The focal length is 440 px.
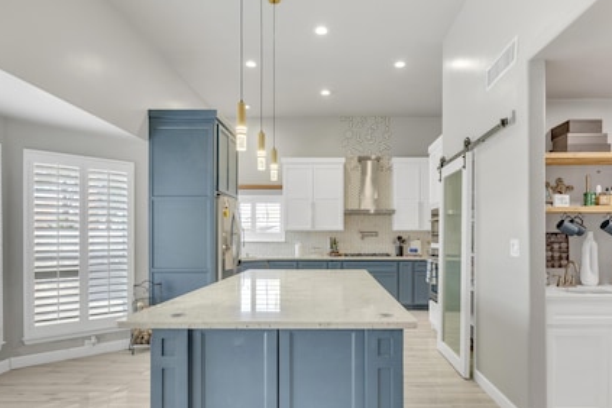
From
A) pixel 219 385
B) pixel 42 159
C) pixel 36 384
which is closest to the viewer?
pixel 219 385

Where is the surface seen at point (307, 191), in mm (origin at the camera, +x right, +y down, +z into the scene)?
(44, -186, 7278)

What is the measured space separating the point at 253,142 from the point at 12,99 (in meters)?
4.32

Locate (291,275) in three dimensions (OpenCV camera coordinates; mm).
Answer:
(-106, 570, 3416)

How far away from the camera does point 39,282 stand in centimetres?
439

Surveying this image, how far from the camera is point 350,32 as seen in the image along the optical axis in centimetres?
459

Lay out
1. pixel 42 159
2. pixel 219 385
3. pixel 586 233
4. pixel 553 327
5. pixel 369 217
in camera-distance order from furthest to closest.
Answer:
pixel 369 217
pixel 42 159
pixel 586 233
pixel 553 327
pixel 219 385

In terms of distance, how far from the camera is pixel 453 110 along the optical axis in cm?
435

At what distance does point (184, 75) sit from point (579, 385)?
220 inches

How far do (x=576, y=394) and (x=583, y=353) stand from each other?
0.27m

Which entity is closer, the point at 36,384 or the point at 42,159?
the point at 36,384

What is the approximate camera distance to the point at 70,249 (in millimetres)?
4566

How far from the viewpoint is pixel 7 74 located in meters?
3.09

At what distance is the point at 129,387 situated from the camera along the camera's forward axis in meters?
3.62

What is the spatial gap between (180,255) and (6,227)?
5.11 ft

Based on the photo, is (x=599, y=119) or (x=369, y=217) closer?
(x=599, y=119)

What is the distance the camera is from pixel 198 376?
1.84 meters

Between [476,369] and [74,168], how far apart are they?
4336 millimetres

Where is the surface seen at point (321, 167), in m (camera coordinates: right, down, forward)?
(0.28, -0.59, 7.27)

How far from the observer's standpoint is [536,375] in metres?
2.55

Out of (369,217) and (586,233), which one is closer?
(586,233)

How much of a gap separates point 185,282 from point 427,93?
422cm

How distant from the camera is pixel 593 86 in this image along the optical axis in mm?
3037
